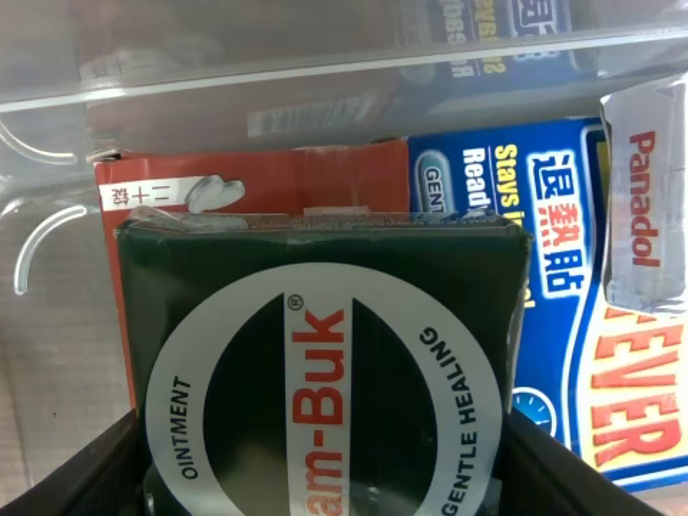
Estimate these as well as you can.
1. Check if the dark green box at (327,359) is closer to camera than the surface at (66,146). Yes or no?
Yes.
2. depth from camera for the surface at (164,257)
6.6 centimeters.
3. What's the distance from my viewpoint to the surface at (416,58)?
14.4 centimeters.
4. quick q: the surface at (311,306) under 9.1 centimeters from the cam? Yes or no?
Yes.
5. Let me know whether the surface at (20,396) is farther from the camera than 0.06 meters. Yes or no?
Yes.
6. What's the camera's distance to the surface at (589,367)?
12.7 centimeters.
